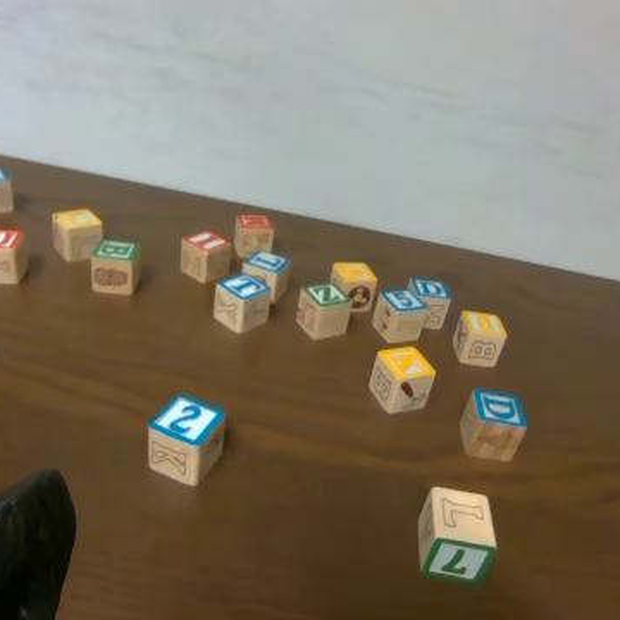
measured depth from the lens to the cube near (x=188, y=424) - 287 millimeters.
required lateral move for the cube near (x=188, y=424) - Left.
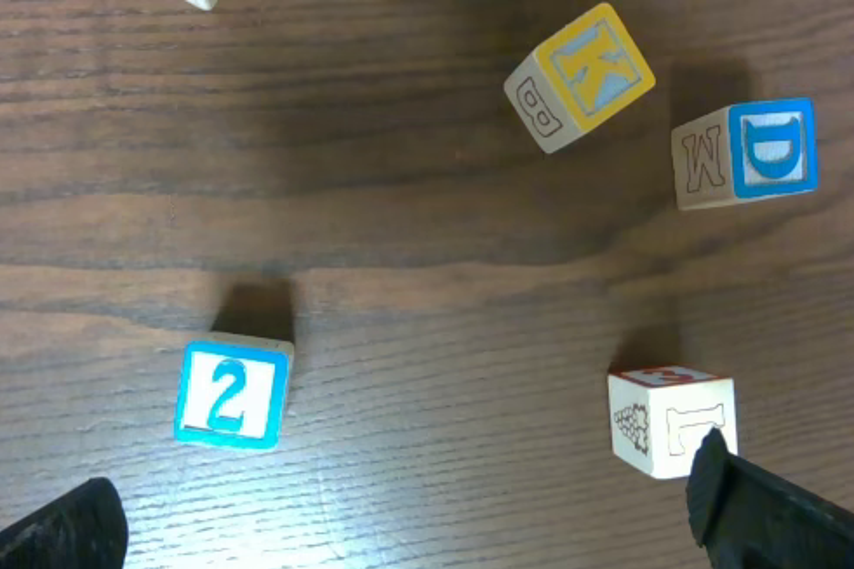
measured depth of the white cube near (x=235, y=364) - 162 millimeters.
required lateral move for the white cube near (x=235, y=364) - Left.
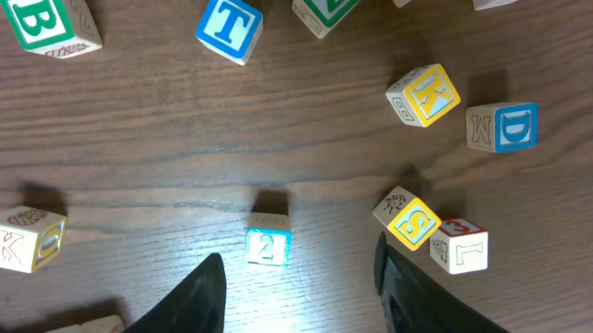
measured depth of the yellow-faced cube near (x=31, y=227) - 189 millimeters.
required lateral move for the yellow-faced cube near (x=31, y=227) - Left.
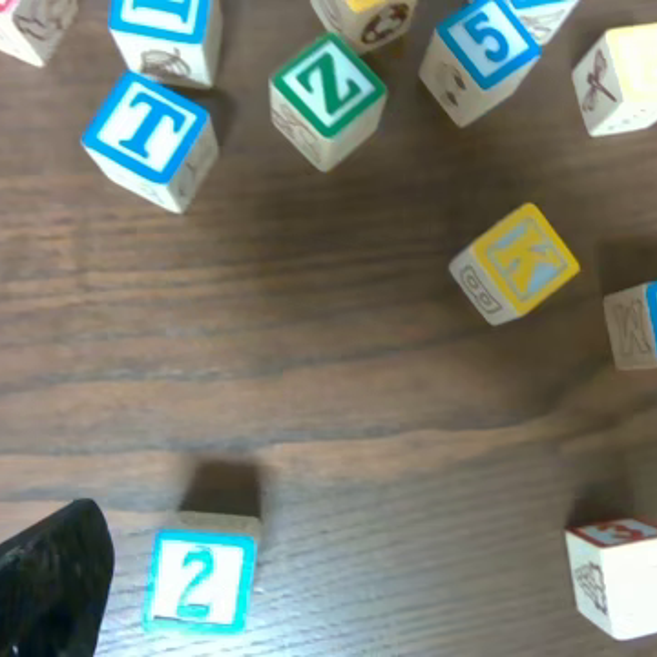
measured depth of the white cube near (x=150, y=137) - 187 millimeters.
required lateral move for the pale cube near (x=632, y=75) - Right.
